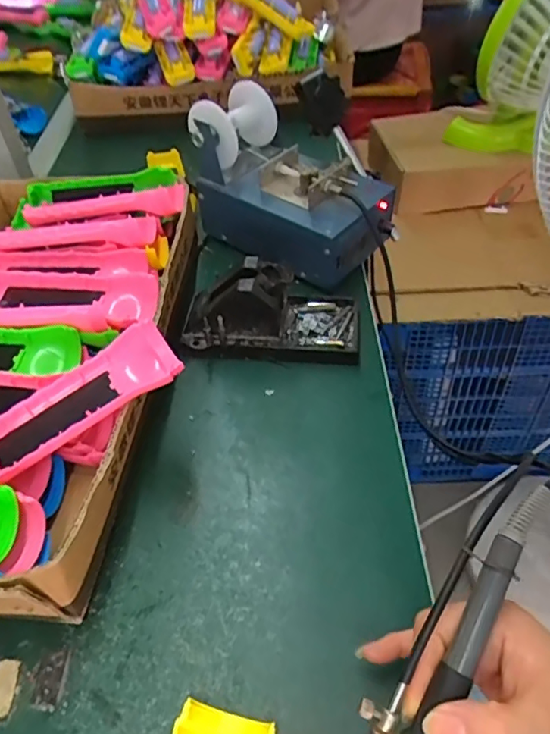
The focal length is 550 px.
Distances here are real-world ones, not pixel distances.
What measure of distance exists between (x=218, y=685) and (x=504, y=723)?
0.536 feet

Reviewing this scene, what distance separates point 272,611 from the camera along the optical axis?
348 millimetres

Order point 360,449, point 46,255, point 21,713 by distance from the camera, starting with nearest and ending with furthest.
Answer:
point 21,713 → point 360,449 → point 46,255

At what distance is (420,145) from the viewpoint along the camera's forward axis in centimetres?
89.3

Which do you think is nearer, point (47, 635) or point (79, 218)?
point (47, 635)

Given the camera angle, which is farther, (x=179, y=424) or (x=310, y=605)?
(x=179, y=424)

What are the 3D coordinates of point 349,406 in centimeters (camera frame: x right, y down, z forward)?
(6.3, 3.3, 46.4)

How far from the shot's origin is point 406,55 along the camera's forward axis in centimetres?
144.1

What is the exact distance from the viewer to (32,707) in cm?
31.6

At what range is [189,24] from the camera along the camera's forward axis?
0.718 meters

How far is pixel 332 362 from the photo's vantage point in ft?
1.601

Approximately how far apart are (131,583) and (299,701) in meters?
0.129

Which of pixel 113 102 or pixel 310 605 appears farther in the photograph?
pixel 113 102

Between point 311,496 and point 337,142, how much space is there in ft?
1.229

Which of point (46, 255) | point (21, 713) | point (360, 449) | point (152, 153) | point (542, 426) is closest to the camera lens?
point (21, 713)

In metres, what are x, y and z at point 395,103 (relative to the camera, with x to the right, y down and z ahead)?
(0.273, -0.598, 1.252)

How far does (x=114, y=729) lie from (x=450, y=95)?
6.419 ft

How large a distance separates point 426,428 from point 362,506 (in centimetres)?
74.8

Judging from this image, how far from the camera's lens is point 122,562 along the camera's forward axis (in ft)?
1.226

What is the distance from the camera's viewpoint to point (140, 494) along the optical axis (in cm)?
40.6

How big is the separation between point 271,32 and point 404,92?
2.228ft

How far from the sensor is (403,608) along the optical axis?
1.135 ft

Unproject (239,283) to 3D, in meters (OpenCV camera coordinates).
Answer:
(-0.030, -0.069, 0.460)
